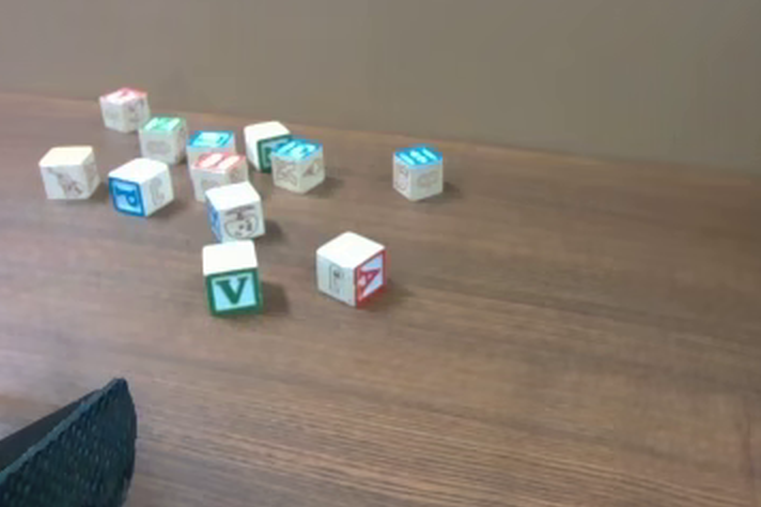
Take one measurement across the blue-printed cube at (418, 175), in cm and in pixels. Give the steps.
Real size ≈ 4.1 cm
Edge pixels: (418, 146), (418, 200)
Apparent size = 200 − 146 = 54 px
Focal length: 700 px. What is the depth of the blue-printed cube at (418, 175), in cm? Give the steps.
Distance from the camera = focal length × real size ÷ apparent size = 700 × 4.1 ÷ 54 = 53.1 cm
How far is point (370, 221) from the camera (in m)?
0.50
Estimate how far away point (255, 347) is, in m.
0.37
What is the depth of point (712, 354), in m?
0.38
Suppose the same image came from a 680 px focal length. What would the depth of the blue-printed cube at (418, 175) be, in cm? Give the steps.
Distance from the camera = focal length × real size ÷ apparent size = 680 × 4.1 ÷ 54 = 51.6 cm
